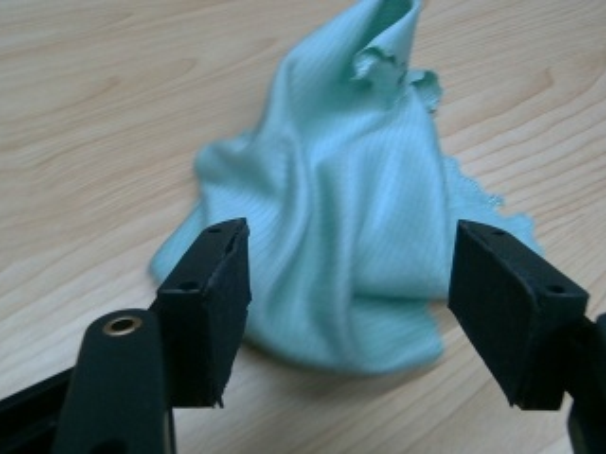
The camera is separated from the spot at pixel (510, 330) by 7.4 centimetres.
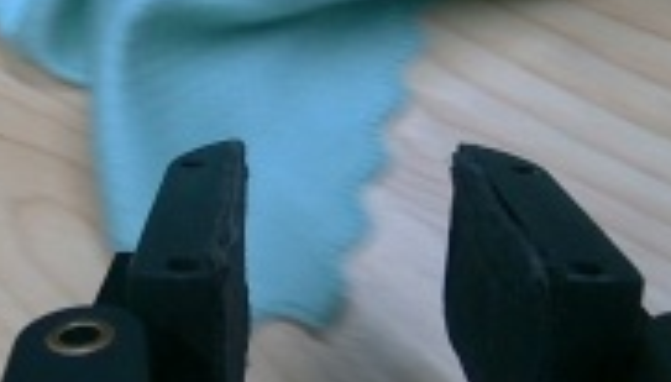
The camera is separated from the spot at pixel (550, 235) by 7.8 centimetres.
